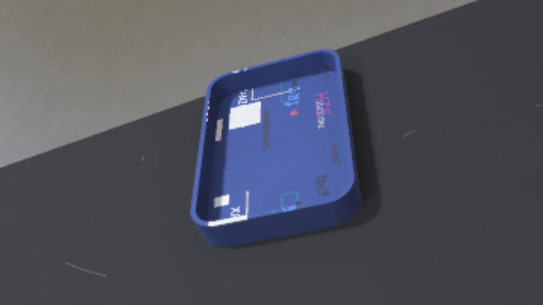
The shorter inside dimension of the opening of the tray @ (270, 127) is 8.6 centimeters.
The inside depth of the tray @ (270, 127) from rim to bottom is 1.6 centimeters.
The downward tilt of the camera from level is 40°.
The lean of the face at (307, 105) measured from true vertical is 90°.
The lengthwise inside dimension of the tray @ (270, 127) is 13.4 centimeters.
